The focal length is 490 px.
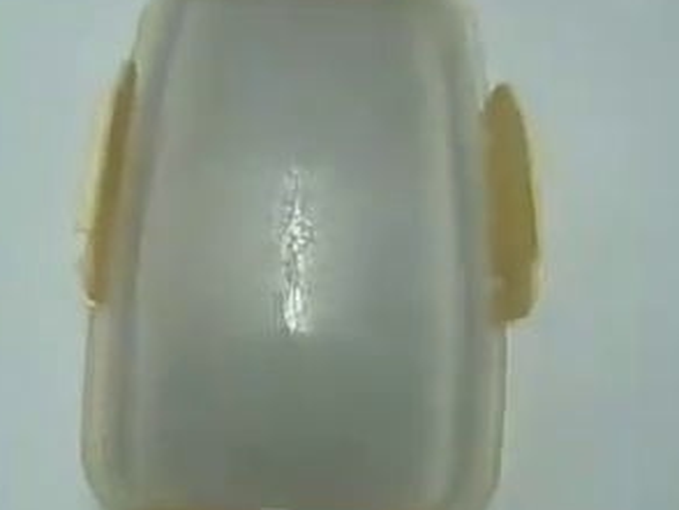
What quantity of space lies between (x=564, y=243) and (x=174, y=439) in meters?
0.129

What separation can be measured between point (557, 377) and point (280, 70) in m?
0.124

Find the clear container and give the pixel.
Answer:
(294, 266)

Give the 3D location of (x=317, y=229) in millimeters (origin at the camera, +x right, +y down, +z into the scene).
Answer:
(-6, -7, 128)

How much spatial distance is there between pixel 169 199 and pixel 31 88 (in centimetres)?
8.0

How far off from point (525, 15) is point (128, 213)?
0.162 metres

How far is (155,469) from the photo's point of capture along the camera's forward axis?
10.9cm

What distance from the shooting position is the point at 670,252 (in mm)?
150

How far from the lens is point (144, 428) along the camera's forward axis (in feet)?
0.365

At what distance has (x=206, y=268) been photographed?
4.81 inches

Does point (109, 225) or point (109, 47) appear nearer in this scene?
point (109, 225)

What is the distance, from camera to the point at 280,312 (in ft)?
0.398

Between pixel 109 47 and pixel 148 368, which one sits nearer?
pixel 148 368

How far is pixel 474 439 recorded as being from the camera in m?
0.120

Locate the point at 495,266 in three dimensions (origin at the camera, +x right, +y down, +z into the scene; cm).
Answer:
(4.3, 0.2, 13.0)

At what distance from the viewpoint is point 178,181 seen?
0.128 metres

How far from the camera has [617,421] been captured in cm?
13.4

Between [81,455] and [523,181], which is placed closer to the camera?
[81,455]
